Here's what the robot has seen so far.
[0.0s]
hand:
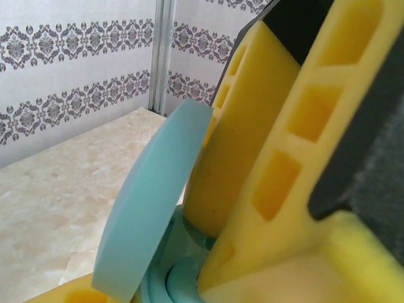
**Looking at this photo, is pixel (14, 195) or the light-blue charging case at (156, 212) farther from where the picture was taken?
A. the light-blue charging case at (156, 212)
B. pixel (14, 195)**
B

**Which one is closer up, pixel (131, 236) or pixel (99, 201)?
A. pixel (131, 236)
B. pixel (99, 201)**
A

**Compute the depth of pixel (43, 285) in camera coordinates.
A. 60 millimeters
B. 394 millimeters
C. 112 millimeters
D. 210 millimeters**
B

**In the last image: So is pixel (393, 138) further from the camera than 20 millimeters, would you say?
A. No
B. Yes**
B

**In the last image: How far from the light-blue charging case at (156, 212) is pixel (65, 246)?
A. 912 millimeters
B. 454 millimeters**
B

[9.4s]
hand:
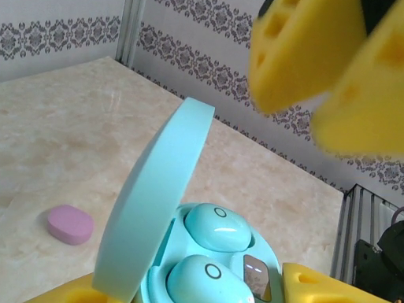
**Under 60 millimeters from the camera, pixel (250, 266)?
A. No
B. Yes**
A

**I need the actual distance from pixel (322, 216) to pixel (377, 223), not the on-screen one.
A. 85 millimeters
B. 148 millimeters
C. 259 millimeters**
B

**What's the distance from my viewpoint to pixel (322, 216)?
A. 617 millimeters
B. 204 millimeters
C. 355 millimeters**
A

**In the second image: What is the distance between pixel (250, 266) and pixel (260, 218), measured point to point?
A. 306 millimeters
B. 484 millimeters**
B

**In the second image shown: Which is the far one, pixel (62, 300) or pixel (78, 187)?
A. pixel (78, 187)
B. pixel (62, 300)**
A

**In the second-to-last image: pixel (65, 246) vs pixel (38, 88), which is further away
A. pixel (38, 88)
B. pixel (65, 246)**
A

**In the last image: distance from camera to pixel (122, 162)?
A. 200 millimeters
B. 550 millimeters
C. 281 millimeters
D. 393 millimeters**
B

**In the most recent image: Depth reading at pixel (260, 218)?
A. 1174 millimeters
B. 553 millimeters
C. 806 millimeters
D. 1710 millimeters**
B

